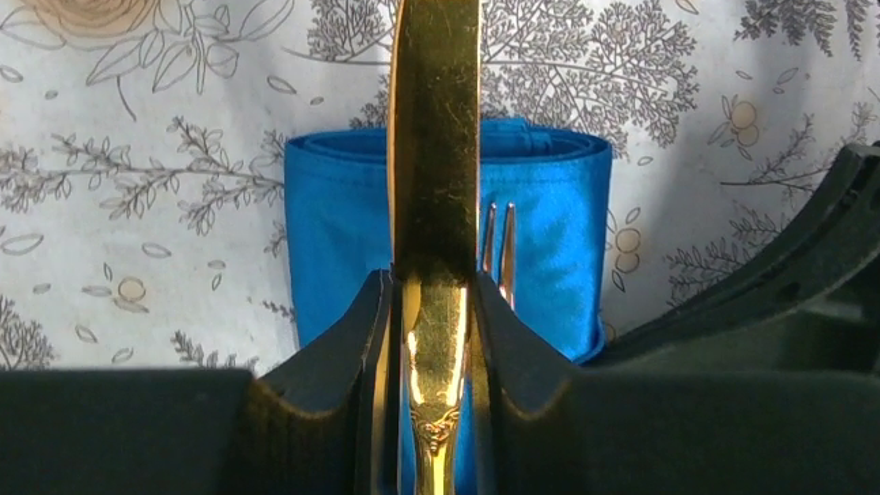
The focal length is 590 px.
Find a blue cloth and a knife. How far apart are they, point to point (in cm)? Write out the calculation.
Blue cloth: pixel (544, 163), depth ≈ 16.2 cm
Knife: pixel (431, 139), depth ≈ 11.9 cm
Difference in the image plane ≈ 3.0 cm
Depth difference = 16.2 - 11.9 = 4.3 cm
Total distance = sqrt(difference in the image plane^2 + depth difference^2) = sqrt(3.0^2 + 4.3^2) = 5.2 cm
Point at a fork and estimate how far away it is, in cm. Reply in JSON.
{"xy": [491, 211], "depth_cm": 15.1}
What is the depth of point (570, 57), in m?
0.191
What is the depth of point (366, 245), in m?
0.168
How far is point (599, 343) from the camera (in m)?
0.193
